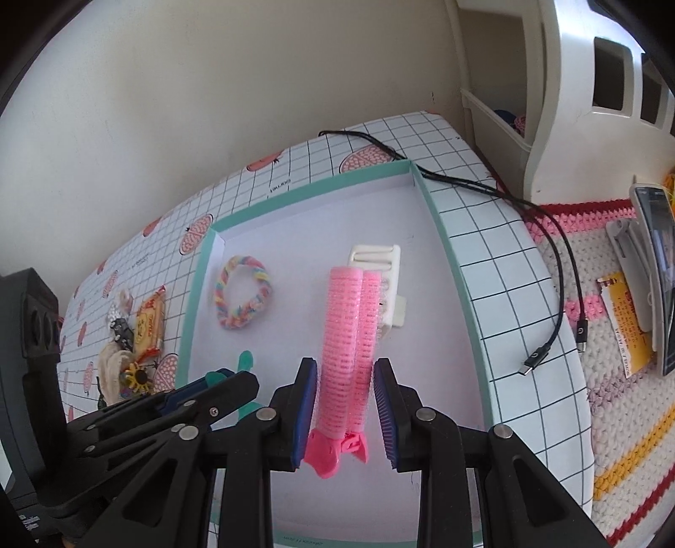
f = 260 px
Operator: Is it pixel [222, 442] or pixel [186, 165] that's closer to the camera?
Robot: pixel [222, 442]
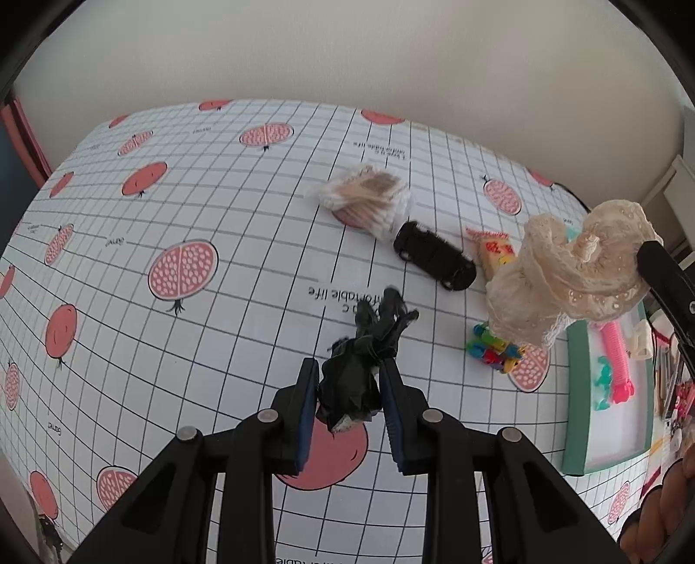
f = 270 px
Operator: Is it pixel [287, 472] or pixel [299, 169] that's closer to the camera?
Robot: pixel [287, 472]
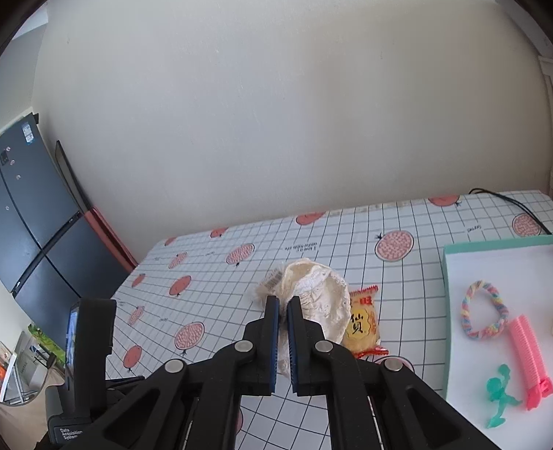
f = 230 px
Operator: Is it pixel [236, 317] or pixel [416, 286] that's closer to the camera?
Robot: pixel [416, 286]
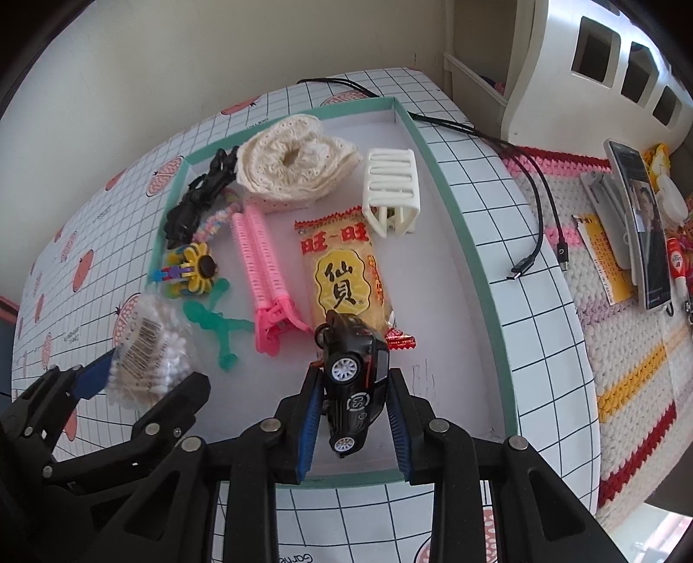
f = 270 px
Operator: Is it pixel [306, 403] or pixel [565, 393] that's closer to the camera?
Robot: pixel [306, 403]
